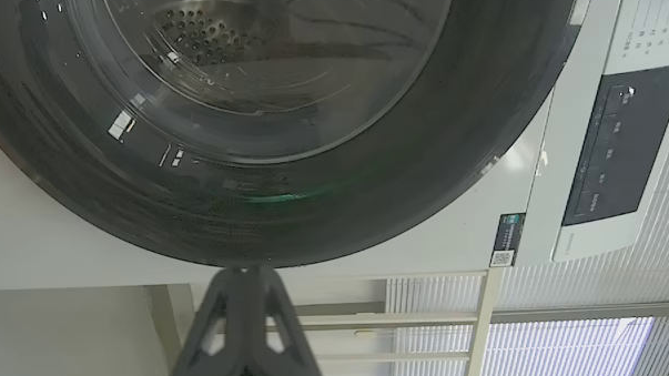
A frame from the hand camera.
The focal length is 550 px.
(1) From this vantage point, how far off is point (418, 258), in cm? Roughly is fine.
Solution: ~58 cm
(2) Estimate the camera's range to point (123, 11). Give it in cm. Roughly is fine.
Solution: ~45 cm
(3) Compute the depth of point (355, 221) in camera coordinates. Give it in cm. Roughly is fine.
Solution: ~48 cm
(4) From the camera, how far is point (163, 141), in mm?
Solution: ~467 mm
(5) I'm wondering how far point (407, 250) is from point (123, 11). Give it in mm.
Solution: ~356 mm
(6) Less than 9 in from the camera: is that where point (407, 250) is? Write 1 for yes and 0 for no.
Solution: 0
